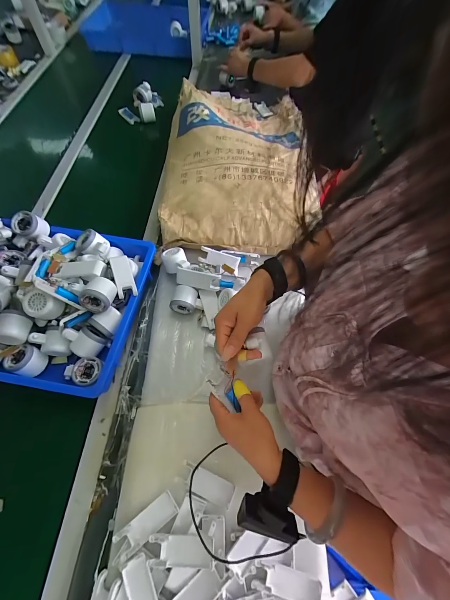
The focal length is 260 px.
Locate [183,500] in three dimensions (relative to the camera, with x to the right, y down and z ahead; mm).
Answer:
(-71, 346, 446)

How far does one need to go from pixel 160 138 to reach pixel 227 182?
0.594 metres

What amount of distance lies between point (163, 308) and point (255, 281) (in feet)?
1.036

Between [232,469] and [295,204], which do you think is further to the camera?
[295,204]

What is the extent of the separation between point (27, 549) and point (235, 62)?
5.601ft

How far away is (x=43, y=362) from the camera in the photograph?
533mm

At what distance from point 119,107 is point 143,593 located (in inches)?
52.45

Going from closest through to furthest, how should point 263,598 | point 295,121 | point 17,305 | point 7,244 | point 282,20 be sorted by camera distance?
point 263,598
point 17,305
point 7,244
point 295,121
point 282,20

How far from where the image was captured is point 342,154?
4.088 feet

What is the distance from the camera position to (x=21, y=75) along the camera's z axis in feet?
3.578

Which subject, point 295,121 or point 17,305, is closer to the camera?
point 17,305

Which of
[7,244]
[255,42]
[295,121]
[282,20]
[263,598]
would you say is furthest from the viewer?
[282,20]

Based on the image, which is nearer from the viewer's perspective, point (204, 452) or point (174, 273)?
point (204, 452)

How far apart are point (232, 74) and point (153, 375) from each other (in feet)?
4.274

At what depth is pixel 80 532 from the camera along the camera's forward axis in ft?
1.440

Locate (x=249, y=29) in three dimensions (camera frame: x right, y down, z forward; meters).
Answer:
(0.116, -1.287, 1.228)

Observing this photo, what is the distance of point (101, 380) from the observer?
19.51 inches

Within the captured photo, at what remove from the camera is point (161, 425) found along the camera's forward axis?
1.654ft

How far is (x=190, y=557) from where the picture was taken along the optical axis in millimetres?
404

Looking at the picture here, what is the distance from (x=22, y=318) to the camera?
19.92 inches

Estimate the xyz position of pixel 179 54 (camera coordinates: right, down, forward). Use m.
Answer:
(-0.203, -1.103, 1.160)

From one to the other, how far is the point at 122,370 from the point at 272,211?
511 mm

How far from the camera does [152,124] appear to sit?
98.8 centimetres
